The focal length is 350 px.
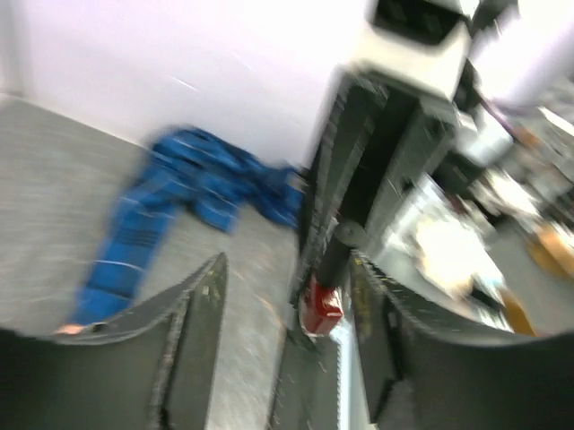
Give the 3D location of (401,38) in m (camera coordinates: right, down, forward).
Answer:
(0.057, -0.093, 0.182)

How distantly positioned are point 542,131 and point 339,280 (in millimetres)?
960

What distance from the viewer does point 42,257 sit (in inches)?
22.12

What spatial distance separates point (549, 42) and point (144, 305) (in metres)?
0.830

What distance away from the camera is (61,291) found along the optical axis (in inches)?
21.18

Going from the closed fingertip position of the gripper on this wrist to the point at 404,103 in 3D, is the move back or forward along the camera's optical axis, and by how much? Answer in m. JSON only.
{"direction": "forward", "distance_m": 0.038}

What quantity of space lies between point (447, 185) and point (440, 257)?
0.437m

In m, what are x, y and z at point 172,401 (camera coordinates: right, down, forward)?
(-0.028, 0.044, 0.082)

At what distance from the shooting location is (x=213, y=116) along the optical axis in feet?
2.656

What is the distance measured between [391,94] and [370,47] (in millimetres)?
28

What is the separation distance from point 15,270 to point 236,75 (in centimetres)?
53.2

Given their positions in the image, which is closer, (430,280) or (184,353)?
(184,353)

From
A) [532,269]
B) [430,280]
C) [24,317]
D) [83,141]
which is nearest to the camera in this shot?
[24,317]

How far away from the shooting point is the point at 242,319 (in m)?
0.626

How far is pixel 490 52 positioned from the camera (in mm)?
667

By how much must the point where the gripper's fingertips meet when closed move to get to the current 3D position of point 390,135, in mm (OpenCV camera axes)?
(58, -65, 51)

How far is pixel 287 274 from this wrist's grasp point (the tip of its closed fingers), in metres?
0.596

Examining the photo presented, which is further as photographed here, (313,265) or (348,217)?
(348,217)

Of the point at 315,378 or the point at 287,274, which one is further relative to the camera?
the point at 287,274

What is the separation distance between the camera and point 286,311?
2.212ft

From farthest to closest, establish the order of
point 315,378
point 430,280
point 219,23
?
point 430,280, point 219,23, point 315,378

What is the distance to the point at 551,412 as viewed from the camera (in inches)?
1.51

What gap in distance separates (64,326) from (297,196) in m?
0.486

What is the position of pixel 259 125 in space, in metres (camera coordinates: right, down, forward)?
(-0.075, -0.209, 0.813)

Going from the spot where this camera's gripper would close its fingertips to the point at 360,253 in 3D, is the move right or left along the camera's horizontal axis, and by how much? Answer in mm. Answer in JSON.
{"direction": "right", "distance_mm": 32}

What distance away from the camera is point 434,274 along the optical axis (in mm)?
886

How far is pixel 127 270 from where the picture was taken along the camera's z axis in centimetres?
53.8
